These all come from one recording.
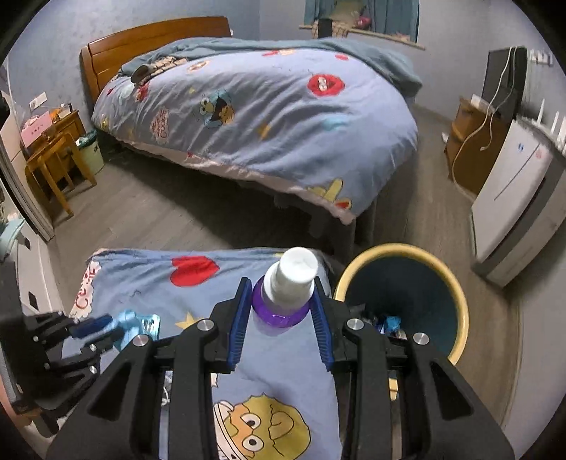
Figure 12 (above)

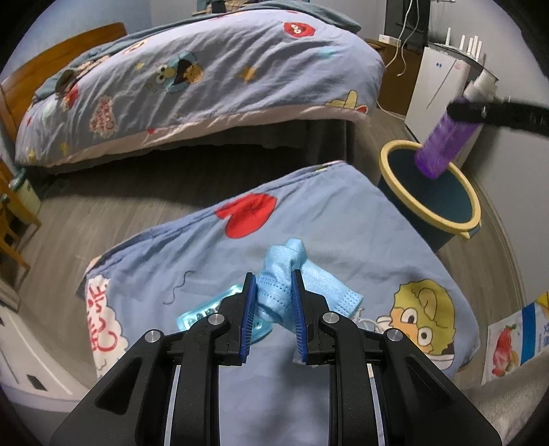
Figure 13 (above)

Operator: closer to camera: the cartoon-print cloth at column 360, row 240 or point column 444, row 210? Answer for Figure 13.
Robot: cartoon-print cloth at column 360, row 240
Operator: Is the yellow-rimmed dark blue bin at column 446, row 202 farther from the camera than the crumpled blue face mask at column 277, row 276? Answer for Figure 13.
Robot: yes
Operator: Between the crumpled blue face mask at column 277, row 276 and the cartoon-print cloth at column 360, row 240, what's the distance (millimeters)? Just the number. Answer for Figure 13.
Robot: 205
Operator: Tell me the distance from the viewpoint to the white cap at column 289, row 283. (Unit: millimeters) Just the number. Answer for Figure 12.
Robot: 86
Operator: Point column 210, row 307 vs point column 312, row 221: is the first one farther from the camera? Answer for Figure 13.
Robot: no
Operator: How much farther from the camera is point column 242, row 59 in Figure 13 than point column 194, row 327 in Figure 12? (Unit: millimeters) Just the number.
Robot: 297
